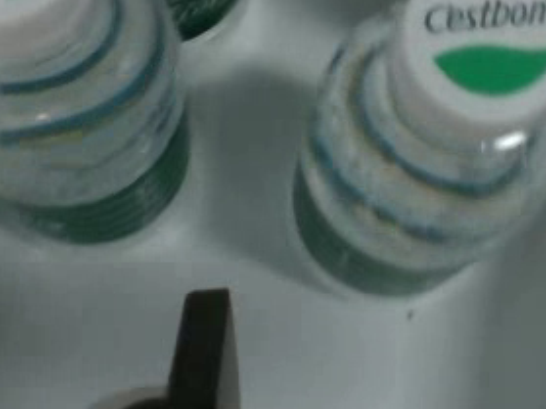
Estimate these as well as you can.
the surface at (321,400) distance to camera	14.8 inches.
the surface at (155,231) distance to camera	14.8 inches.
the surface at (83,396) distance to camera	14.7 inches.
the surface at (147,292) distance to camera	15.0 inches.
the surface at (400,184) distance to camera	9.5 inches.
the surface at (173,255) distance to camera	15.1 inches.
